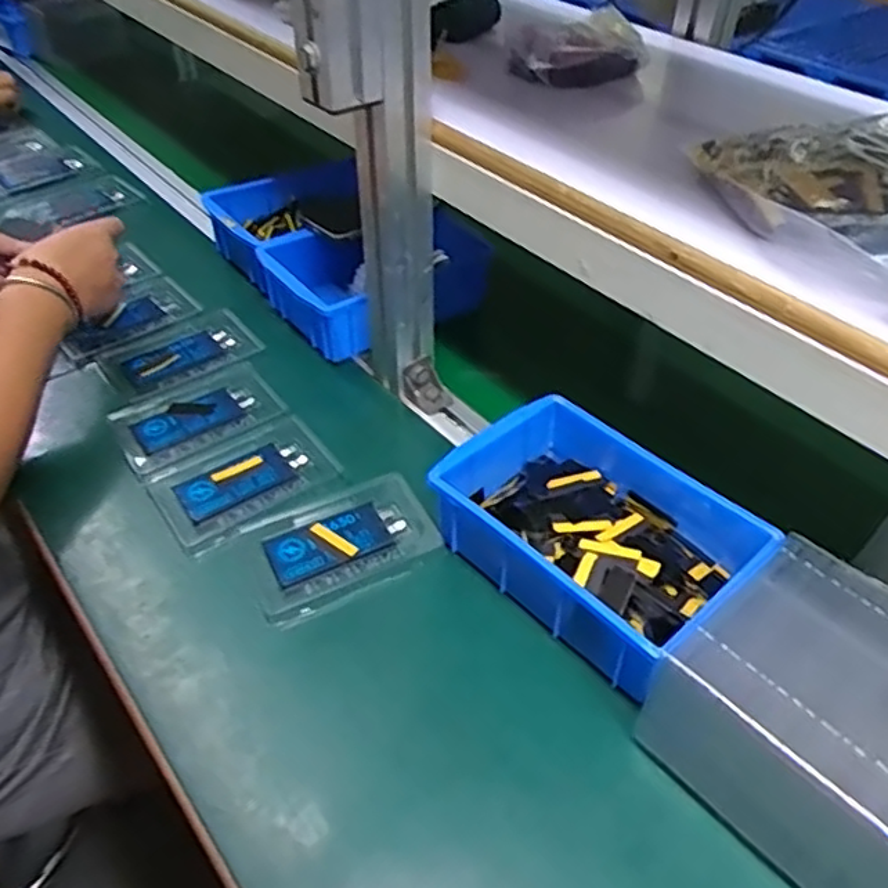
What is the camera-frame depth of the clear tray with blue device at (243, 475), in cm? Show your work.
Edges: (167, 522), (322, 443)
Actual size across the view ≈ 13.2 cm
Size in the image = √((322 - 167)² + (522 - 443)²) = 174 px
Focal length ≈ 790 px
Distance = focal length · actual size / size in the image = 790 · 13.2 / 174 = 59.9 cm
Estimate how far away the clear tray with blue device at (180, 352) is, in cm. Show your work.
Edges: (108, 383), (246, 326)
Actual size across the view ≈ 13.6 cm
Size in the image = √((246 - 108)² + (383 - 326)²) = 149 px
Distance = focal length · actual size / size in the image = 790 · 13.6 / 149 = 72.1 cm
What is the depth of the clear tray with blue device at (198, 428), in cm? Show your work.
Edges: (123, 453), (268, 385)
Actual size across the view ≈ 13.3 cm
Size in the image = √((268 - 123)² + (453 - 385)²) = 160 px
Distance = focal length · actual size / size in the image = 790 · 13.3 / 160 = 65.7 cm
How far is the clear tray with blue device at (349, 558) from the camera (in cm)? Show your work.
Edges: (247, 587), (422, 505)
Actual size across the view ≈ 13.7 cm
Size in the image = √((422 - 247)² + (587 - 505)²) = 193 px
Distance = focal length · actual size / size in the image = 790 · 13.7 / 193 = 56.1 cm
